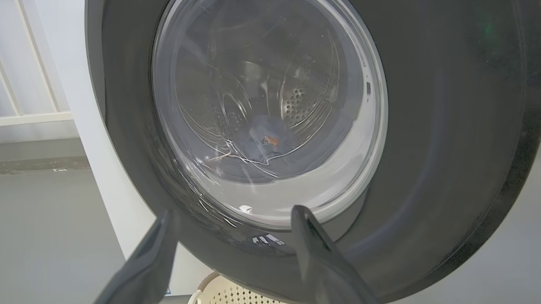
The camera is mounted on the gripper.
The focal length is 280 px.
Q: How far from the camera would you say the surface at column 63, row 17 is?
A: 32.8 cm
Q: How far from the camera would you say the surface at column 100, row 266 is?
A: 66.9 cm
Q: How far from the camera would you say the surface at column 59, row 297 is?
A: 58.0 cm
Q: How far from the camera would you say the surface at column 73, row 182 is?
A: 102.9 cm
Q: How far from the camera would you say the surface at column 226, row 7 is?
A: 36.4 cm
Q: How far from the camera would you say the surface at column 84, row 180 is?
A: 104.5 cm
